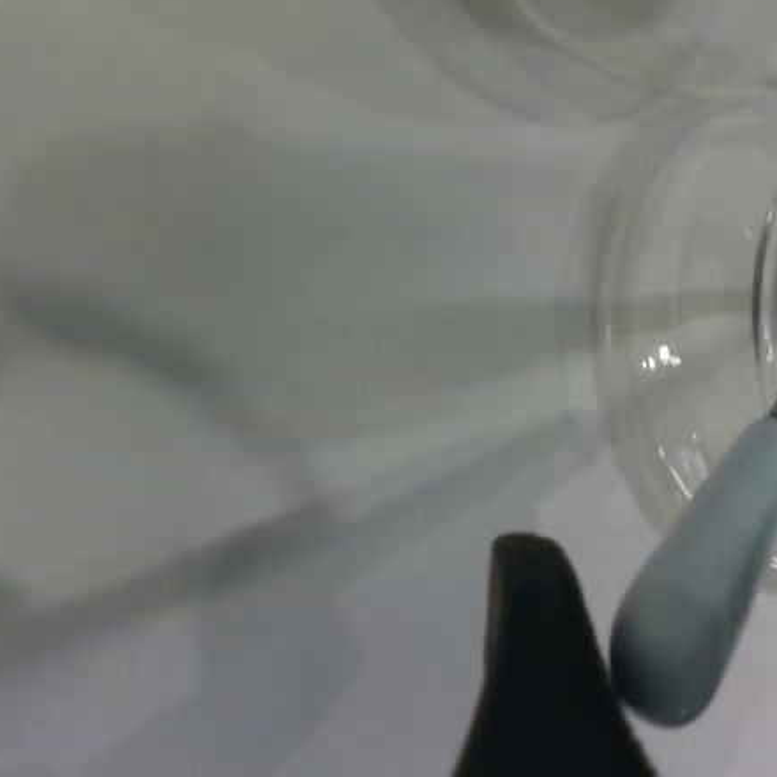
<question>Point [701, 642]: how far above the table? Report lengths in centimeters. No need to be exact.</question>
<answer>5cm</answer>
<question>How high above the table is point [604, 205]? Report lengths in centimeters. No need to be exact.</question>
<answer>0cm</answer>
